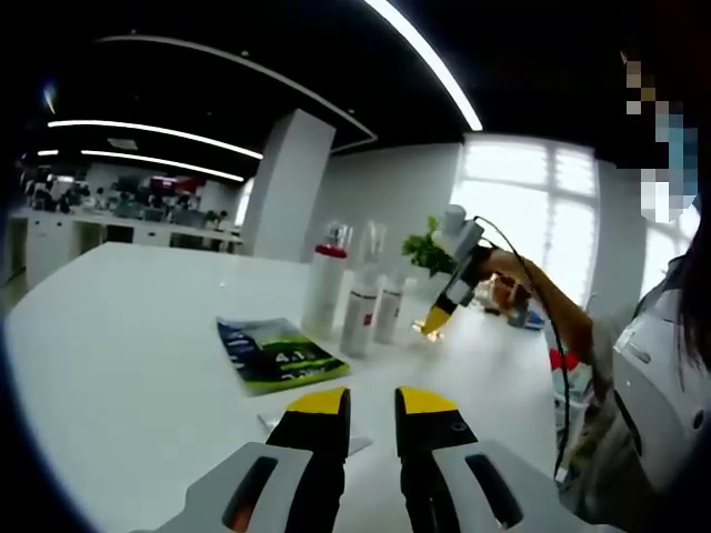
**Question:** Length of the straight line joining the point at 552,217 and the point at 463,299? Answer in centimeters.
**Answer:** 234.5 cm

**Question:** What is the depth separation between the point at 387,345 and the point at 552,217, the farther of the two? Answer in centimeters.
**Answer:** 139.6 cm

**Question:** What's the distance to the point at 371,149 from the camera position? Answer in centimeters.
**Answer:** 333.4 cm

